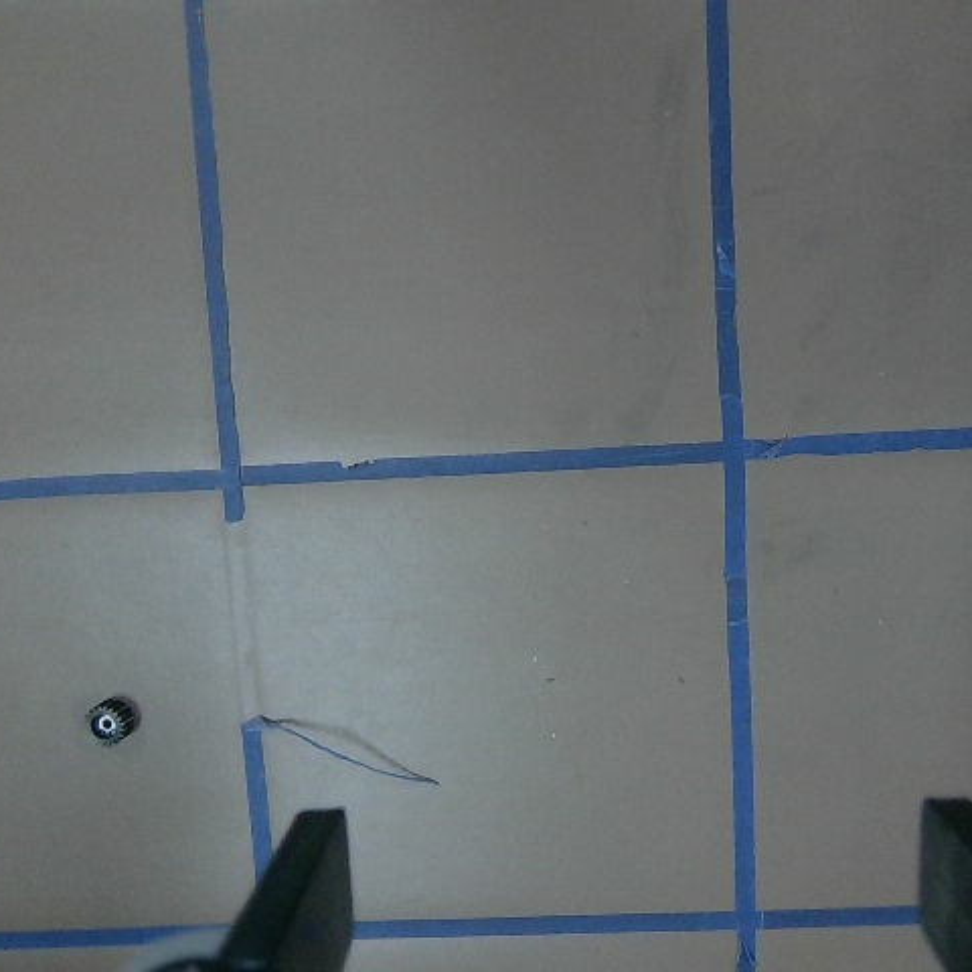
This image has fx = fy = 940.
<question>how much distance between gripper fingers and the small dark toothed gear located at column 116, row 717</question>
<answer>Around 39.6 centimeters, I'd say.</answer>
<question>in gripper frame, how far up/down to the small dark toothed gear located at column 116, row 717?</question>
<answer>Move the gripper 9.3 centimeters down.</answer>
